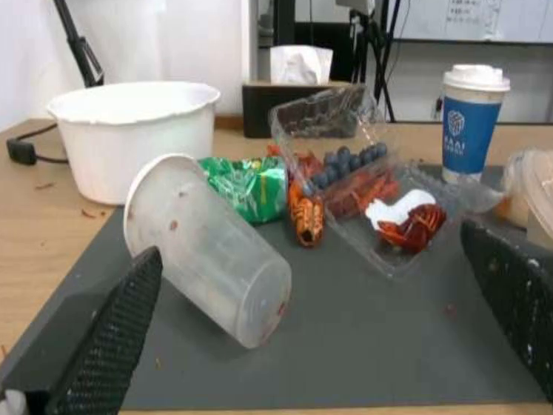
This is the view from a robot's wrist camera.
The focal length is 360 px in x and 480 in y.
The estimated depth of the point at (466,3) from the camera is 237.1cm.
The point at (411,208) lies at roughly 41.1cm from the camera.
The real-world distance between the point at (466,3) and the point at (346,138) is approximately 238.0cm.
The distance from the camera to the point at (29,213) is 45.6cm.
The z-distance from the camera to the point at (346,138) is 51.3cm.
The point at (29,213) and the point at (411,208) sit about 47.1cm from each other.
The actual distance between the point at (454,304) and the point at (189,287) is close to 23.2cm.
